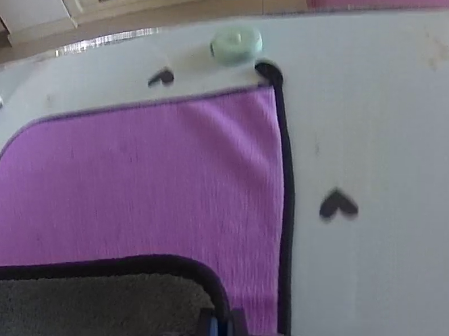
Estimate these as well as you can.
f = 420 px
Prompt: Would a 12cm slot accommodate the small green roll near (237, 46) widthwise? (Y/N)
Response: Y

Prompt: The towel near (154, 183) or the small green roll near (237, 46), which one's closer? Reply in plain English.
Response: Comparing the small green roll near (237, 46) and the towel near (154, 183), the smaller distance from the camera belongs to the towel.

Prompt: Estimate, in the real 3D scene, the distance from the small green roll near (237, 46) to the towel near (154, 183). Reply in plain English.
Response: The vector from the small green roll near (237, 46) to the towel near (154, 183) has a length of 169mm.

